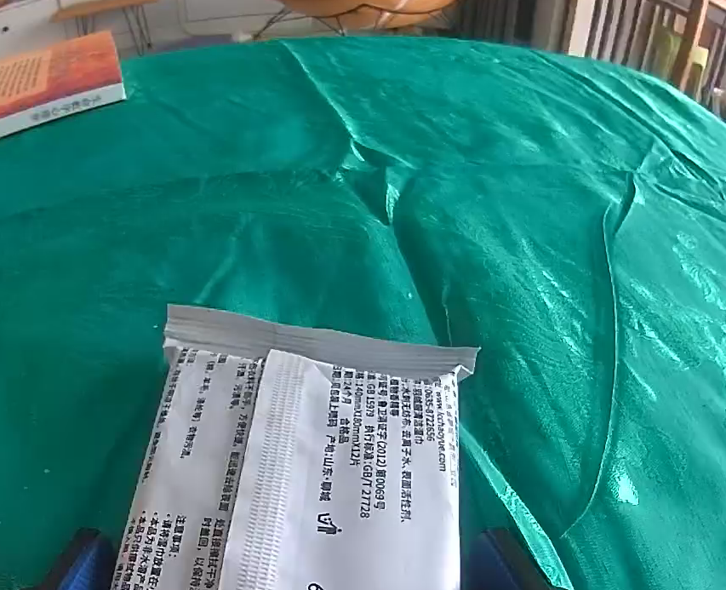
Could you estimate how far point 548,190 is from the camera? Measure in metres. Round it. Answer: 0.25 m
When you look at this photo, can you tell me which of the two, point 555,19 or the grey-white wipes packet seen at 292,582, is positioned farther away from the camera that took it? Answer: point 555,19
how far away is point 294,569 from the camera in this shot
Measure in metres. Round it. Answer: 0.09 m
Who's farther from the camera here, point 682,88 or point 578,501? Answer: point 682,88
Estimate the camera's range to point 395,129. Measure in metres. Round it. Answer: 0.28 m
